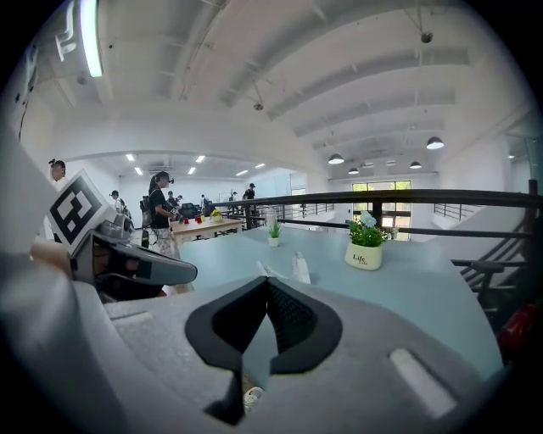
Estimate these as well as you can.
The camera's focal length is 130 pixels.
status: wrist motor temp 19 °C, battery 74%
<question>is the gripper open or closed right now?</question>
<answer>partly open</answer>
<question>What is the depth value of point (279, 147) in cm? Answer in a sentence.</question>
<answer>The distance from the camera to point (279, 147) comes out to 400.2 cm.</answer>
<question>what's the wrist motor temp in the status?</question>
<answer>19 °C</answer>
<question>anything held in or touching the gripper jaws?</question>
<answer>nothing that I can see</answer>
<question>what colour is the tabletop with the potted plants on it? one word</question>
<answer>Blue</answer>
